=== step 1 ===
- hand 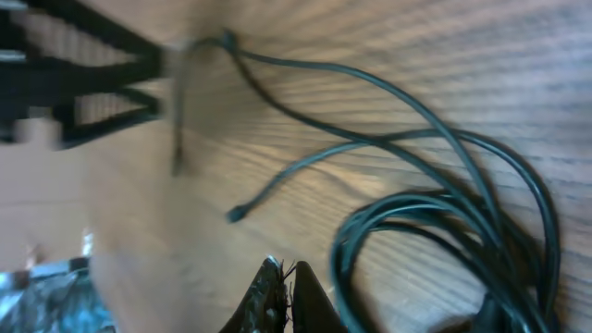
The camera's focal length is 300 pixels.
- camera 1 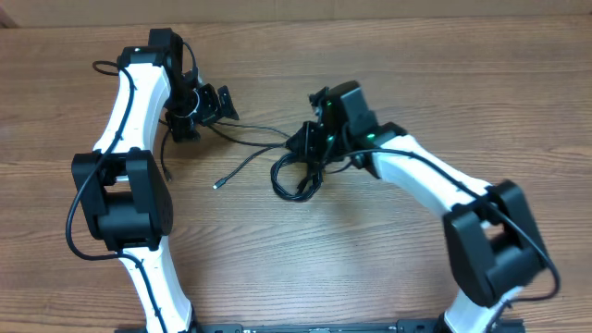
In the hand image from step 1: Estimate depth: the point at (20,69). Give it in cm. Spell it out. Twelve centimetres
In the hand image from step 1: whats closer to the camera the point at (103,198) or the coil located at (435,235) The coil located at (435,235)
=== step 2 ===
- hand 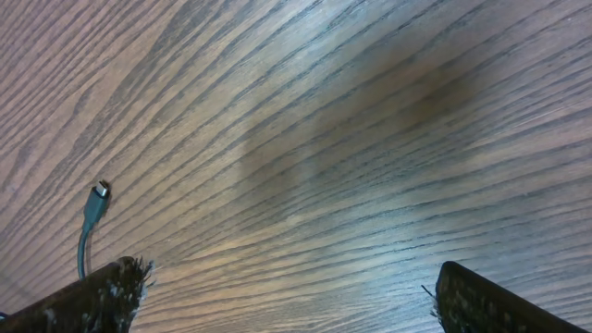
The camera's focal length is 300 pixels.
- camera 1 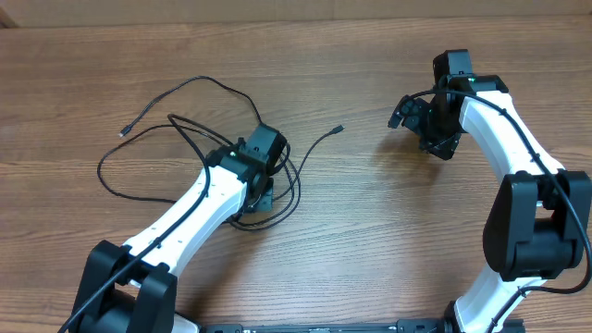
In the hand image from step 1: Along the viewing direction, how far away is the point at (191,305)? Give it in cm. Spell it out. Thirty-five centimetres
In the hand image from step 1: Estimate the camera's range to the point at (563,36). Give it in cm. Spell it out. Twelve centimetres
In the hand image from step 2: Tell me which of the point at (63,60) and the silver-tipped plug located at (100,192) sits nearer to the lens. The point at (63,60)
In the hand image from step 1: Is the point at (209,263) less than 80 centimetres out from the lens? Yes
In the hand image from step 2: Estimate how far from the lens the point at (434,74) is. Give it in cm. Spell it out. Twelve centimetres
